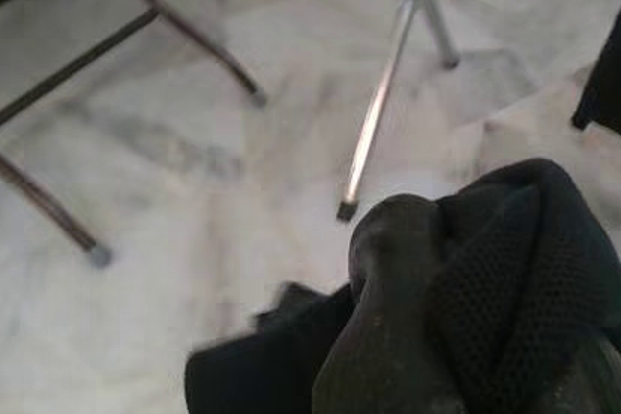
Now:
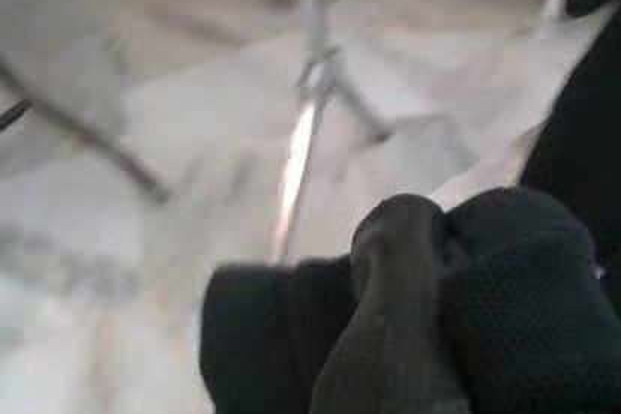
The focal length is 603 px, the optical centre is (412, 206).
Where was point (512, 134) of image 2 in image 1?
[571, 69]
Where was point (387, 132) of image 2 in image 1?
[458, 61]
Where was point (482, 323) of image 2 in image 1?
on the gripper
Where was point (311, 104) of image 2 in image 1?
[408, 5]
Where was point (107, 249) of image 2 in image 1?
[217, 139]
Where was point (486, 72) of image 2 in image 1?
[546, 18]
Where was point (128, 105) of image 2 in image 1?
[228, 29]
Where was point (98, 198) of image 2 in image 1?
[208, 99]
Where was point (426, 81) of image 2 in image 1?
[491, 22]
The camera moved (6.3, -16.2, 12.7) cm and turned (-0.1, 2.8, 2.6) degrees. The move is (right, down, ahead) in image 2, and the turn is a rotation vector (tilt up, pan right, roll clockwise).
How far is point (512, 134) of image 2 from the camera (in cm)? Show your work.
Same point in image 1: (571, 69)
Lens distortion: small
With the camera's turn undone = (571, 69) rotated by (0.1, -2.8, -2.6) degrees = (534, 63)
Disparity in y = 63 - 134 = -71 px
Pixels from centre = 63 - 206 = -143 px
Depth = (focal length × move down - pixels from centre × move ahead) / disparity = (603 × (-16.2) - (-143) × 12.7) / (-71) = (-9768.6 - (-1816.1)) / (-71) = -7952.5 / (-71) = 112.0 cm
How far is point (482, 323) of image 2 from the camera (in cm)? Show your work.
Same point in image 1: it moves with the camera, so can't triangulate
Estimated depth ≈ 6.6 cm
